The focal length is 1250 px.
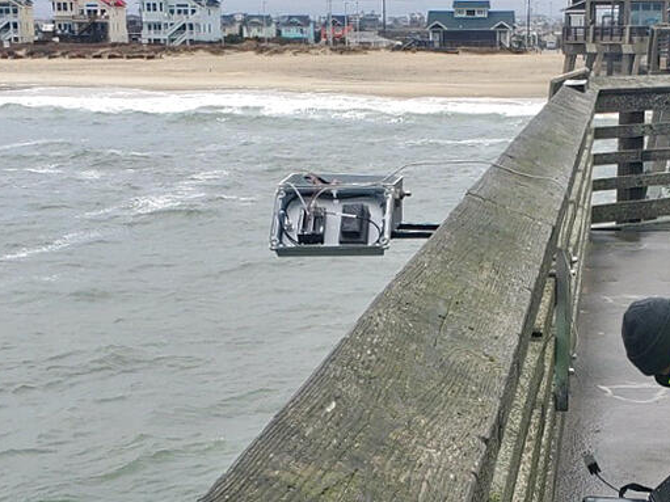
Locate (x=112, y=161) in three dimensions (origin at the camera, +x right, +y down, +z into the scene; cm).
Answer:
(-717, -288, 4018)

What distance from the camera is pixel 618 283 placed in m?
7.40

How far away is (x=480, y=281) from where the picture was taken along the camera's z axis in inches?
113

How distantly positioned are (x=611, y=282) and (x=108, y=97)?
61.0m

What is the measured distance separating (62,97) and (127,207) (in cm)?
3938

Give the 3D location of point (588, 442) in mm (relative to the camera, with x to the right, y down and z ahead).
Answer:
(999, 754, 4923)

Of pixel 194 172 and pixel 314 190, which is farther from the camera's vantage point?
pixel 194 172

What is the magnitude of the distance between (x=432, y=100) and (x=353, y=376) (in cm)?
6076

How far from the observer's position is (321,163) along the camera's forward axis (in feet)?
125

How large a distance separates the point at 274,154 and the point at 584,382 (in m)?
35.8

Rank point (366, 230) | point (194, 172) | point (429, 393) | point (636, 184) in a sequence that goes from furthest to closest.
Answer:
point (194, 172) > point (366, 230) > point (636, 184) > point (429, 393)

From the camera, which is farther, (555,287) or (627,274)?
(627,274)

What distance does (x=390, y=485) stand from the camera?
1.61m

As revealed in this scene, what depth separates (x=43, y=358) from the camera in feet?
54.3

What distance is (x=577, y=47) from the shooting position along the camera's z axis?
56537 millimetres

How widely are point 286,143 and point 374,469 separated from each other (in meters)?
42.8

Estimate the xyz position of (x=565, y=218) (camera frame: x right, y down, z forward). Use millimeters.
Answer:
(962, -137, 5184)

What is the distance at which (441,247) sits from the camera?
10.3 ft

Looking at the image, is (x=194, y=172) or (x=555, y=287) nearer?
(x=555, y=287)

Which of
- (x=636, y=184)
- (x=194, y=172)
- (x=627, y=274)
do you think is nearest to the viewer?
(x=627, y=274)

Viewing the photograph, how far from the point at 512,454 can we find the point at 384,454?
0.86 meters

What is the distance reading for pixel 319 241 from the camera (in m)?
18.1

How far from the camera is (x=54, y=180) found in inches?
1409
